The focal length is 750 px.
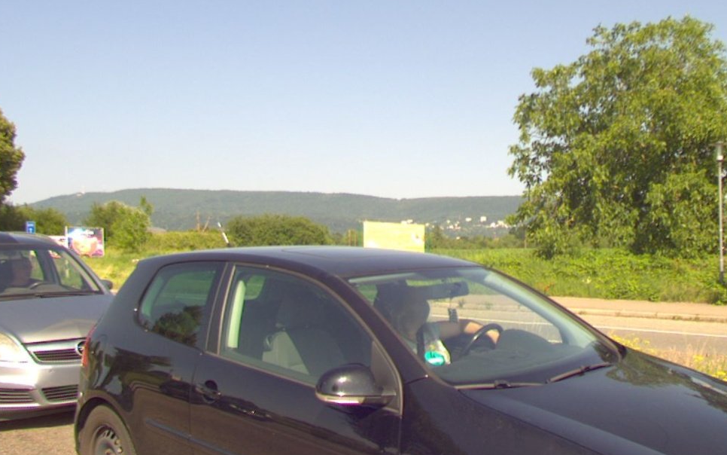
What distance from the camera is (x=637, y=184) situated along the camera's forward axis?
92.4ft

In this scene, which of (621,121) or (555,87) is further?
(555,87)

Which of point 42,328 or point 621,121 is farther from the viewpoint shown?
point 621,121

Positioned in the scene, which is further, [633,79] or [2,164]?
[2,164]

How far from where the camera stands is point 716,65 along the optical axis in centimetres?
2754

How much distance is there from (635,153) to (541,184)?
14.8 ft

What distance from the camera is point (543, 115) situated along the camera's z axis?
107 ft

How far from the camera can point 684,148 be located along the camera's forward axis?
2753 cm

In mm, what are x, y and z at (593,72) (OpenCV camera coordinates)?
(9264, -6018, 29629)

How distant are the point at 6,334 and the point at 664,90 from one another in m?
27.5

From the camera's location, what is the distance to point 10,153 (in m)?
67.8

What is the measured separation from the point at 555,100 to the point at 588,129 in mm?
2650

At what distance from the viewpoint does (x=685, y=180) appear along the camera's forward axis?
25026 mm

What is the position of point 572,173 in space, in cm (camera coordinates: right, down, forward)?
(804, -200, 2833)

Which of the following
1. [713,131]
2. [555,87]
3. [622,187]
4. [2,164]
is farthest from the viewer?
[2,164]

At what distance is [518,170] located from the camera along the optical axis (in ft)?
104

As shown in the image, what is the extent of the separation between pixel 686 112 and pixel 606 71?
340cm

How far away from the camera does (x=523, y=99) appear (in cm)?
3280

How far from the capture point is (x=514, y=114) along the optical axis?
32397 mm

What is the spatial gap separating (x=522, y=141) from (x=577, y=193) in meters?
3.63

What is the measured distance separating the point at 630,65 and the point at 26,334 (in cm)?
2589

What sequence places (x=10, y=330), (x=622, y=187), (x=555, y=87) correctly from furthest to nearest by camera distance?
(x=555, y=87), (x=622, y=187), (x=10, y=330)

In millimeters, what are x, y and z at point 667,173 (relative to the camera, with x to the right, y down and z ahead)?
(11381, -1942, 27417)
